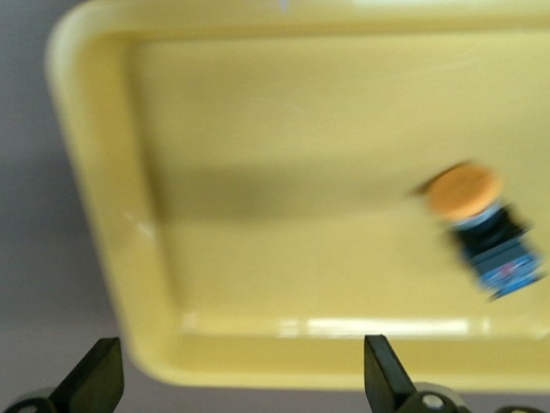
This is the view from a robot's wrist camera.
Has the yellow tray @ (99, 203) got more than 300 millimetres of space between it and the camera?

No.

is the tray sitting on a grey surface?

Yes, the surface around the tray is grey.

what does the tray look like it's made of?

Smooth, glossy plastic

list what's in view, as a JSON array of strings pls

["yellow tray", "push button with orange cap", "black gripper fingers", "grey surface"]

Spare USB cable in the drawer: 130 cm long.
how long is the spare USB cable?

The spare USB cable is 130 cm long.

